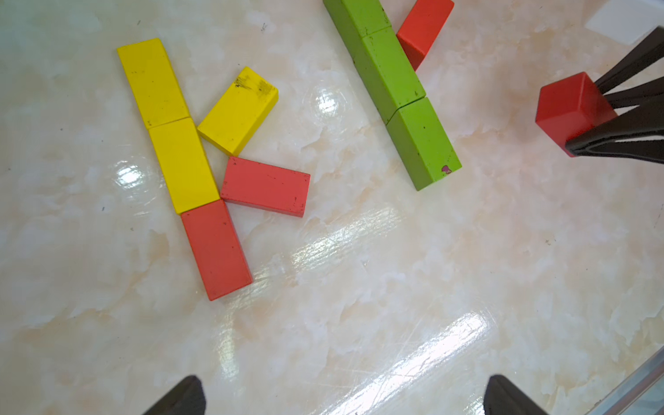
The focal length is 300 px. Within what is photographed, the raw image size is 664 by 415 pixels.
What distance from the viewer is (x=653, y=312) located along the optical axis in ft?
0.872

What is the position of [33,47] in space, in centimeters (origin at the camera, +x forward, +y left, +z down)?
(22.9, 21.3, -10.7)

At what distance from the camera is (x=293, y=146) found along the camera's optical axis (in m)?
0.243

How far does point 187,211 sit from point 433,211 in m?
0.190

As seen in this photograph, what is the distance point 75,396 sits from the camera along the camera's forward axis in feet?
0.623

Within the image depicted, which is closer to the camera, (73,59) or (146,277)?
(146,277)

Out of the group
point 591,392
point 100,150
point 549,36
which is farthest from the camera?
point 549,36

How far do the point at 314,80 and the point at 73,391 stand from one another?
263 mm

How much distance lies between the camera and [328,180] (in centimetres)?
24.2

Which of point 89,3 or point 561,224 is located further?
point 561,224

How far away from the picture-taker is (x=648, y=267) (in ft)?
0.898

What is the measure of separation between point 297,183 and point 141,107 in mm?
117

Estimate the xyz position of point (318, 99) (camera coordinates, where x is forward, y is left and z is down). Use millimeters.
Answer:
(254, 10, -84)

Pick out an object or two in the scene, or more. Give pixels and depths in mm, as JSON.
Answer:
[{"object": "red block", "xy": [265, 185], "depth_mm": 220}, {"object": "yellow block", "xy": [237, 110], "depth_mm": 227}]

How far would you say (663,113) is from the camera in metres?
0.165

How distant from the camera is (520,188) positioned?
0.877 ft

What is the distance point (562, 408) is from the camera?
0.236 m

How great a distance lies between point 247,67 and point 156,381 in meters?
0.216
